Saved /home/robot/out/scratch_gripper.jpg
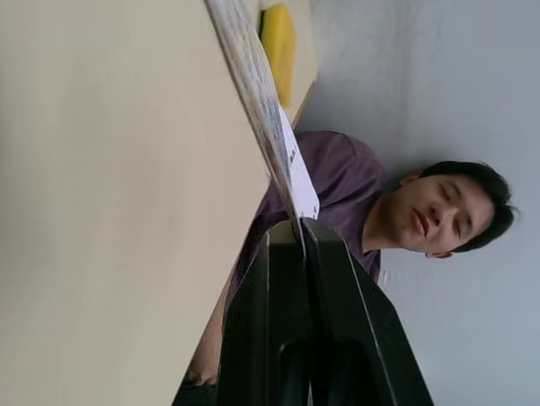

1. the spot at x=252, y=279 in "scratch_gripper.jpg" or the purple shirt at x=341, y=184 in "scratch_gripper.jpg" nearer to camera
The spot at x=252, y=279 in "scratch_gripper.jpg".
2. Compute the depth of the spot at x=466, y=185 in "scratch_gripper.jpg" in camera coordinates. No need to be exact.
I'd estimate 28 in.
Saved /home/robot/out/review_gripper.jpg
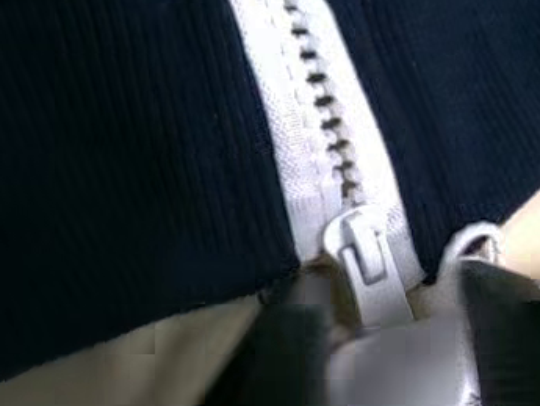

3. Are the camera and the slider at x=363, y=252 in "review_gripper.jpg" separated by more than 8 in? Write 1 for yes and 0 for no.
0
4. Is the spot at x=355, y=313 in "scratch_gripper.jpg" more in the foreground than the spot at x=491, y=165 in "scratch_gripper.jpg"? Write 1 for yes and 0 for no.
1
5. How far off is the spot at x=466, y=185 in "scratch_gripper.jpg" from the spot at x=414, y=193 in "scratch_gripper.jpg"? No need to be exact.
It comes to 4 in.
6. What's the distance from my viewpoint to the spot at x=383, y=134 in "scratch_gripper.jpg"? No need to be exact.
Close to 32 in.
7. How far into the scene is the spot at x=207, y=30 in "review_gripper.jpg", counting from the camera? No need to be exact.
4 in or so.
